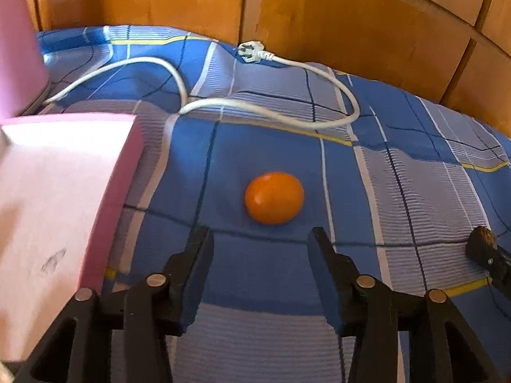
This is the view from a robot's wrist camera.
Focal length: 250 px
[request] Test: the orange near column 274, row 198 width greater than 3 inches?
[reply] No
[request] What depth would a depth sensor at the camera report for the orange near column 274, row 198? Roughly is fine. Spell it out.
[reply] Six inches
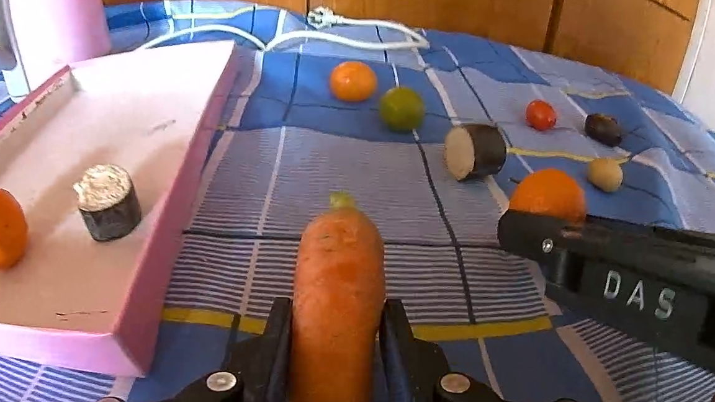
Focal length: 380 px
[request] Test: the small orange near column 354, row 80 width greater than 3.4 inches?
[reply] No
[request] What depth would a depth sensor at the camera report for the carrot? Roughly is fine. Spell it out.
[reply] Five inches
